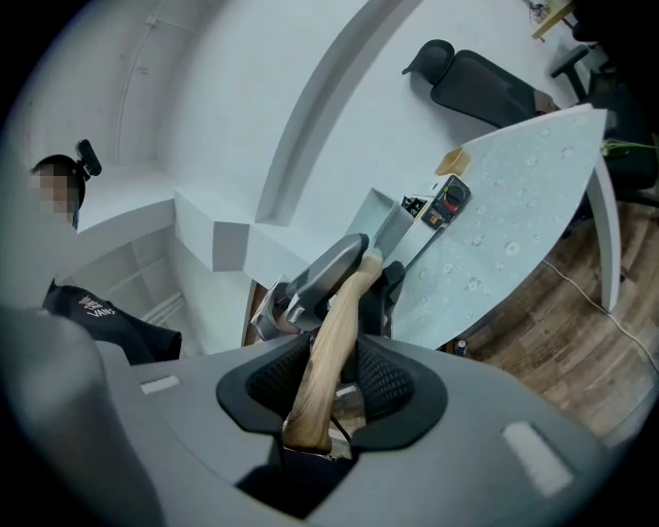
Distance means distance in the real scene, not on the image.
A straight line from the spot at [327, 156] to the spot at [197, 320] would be 305 centimetres long.
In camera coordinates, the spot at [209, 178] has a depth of 78 centimetres.
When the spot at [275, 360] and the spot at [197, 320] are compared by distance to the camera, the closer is the spot at [275, 360].
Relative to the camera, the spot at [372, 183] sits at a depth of 72 centimetres.
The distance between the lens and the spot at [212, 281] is 135 centimetres.
